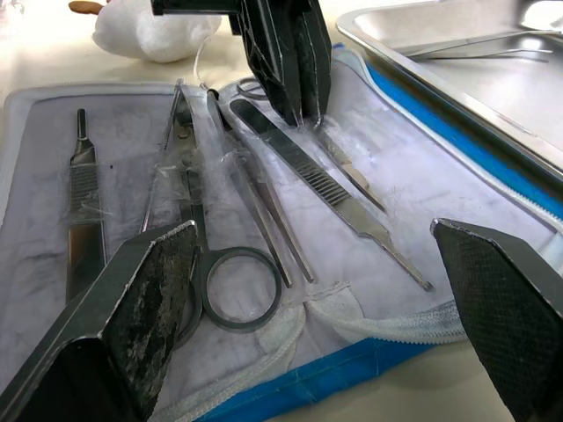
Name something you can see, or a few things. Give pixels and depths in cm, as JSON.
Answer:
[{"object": "flat handle", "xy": [81, 194], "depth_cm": 12.6}]

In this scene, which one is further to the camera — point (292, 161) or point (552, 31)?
point (552, 31)

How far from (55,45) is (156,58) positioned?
4.19 inches

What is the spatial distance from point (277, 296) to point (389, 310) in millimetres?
32

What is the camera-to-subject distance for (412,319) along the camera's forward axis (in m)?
0.092

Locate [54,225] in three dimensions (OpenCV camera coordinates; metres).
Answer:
(-0.080, 0.006, 0.120)

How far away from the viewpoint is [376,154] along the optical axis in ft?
0.469

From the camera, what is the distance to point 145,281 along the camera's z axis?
0.067 meters

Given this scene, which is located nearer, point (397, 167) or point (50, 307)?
point (50, 307)

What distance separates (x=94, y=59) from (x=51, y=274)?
0.197m

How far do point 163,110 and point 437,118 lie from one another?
132mm

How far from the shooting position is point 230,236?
119 mm

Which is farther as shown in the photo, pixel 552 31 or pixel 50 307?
pixel 552 31

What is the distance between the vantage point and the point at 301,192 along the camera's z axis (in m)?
0.130

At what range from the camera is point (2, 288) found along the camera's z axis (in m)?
0.101

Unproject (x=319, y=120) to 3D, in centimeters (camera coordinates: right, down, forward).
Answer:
(1.8, -4.0, 15.7)

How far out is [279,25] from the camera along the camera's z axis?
14.6 centimetres

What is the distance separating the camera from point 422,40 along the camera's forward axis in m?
0.272
